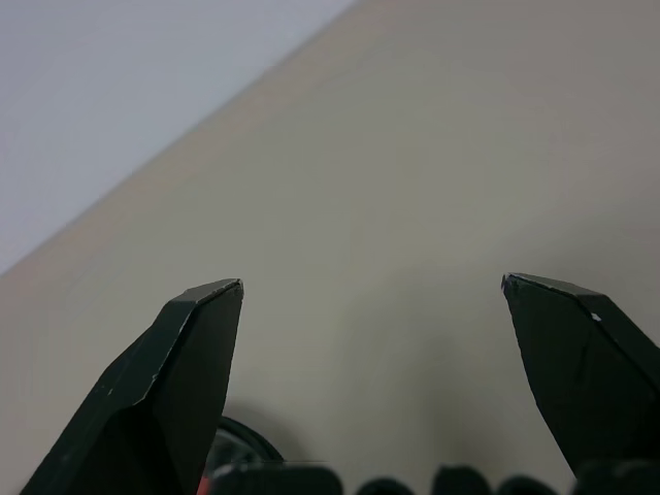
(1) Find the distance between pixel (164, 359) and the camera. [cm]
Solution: 6.2 centimetres.
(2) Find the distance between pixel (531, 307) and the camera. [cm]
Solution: 8.9 centimetres.
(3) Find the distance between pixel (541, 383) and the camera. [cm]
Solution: 8.4 centimetres.
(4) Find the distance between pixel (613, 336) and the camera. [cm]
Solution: 6.6 centimetres.
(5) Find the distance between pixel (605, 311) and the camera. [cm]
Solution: 7.1 centimetres.
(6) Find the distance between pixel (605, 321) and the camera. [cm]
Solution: 6.9 centimetres.
